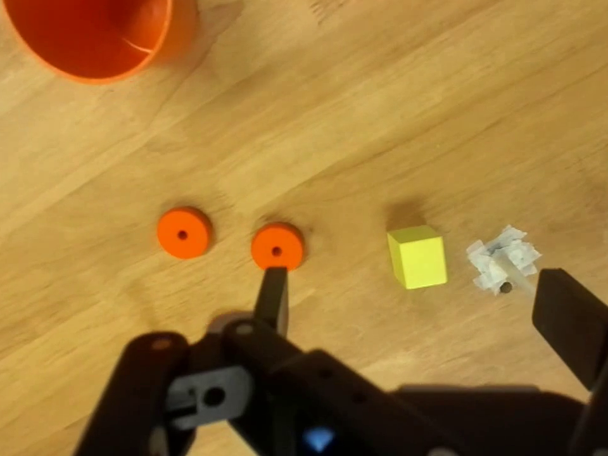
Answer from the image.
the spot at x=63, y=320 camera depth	0.364 m.
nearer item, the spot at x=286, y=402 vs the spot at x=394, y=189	The spot at x=286, y=402.
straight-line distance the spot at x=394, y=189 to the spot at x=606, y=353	0.207 m.
